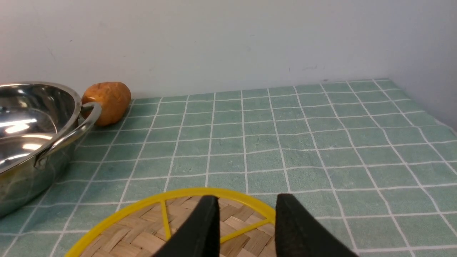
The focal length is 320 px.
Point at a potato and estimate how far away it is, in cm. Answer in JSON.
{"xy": [107, 98], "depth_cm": 43.7}
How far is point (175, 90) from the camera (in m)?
0.533
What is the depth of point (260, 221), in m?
0.283
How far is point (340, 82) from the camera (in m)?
0.516
